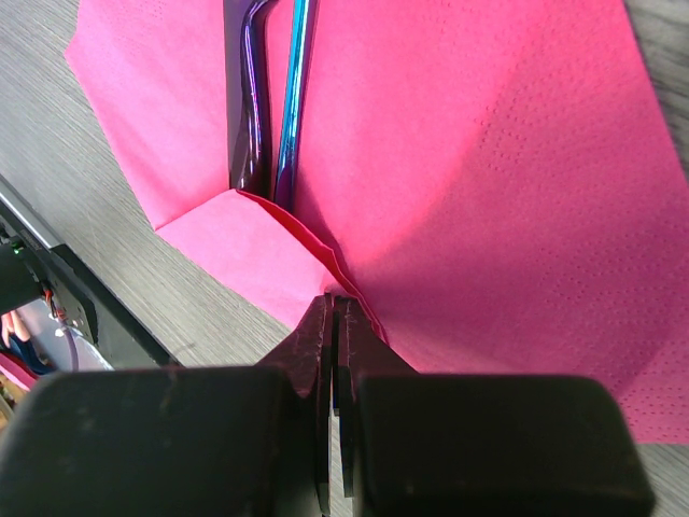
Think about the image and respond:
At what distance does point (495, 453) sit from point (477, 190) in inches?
3.13

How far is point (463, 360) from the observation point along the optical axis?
0.418 ft

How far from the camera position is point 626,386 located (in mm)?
99

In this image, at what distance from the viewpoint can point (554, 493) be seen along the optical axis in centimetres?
2.9

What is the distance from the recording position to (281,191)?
0.460 feet

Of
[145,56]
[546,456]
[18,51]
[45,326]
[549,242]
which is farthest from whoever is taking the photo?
[45,326]

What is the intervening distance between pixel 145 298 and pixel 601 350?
0.273 meters

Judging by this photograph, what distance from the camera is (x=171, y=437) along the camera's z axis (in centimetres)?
3.1

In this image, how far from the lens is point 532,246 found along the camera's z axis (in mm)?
99

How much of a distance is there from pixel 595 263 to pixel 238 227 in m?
0.112

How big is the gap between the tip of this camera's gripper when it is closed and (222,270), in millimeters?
60

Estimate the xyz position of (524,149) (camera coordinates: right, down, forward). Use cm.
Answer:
(3.8, -2.3, 9.0)

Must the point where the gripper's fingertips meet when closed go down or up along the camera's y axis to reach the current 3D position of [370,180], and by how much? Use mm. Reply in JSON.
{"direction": "up", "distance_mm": 40}

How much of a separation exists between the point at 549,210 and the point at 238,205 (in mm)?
97

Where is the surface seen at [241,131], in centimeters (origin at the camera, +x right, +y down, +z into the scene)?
(-3.4, -4.1, 13.8)

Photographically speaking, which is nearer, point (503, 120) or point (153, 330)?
point (503, 120)

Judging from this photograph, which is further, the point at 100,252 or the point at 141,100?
the point at 100,252

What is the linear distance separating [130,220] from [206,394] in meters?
0.241

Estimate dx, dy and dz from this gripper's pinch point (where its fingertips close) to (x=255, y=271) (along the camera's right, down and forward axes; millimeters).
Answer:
(-32, -13, 15)

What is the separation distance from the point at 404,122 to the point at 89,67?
165 millimetres

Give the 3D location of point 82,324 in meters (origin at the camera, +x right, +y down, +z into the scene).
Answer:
(-0.252, 0.064, 0.399)

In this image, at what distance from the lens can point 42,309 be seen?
1.805 feet

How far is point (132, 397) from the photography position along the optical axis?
0.033 meters

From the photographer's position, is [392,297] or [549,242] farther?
[392,297]

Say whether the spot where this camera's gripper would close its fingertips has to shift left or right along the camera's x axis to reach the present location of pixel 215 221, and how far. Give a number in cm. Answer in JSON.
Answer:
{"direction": "left", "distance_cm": 4.6}

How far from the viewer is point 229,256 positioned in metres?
0.169

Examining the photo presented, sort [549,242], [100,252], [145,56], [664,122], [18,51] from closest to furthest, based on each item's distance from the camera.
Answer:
[664,122] → [549,242] → [145,56] → [18,51] → [100,252]
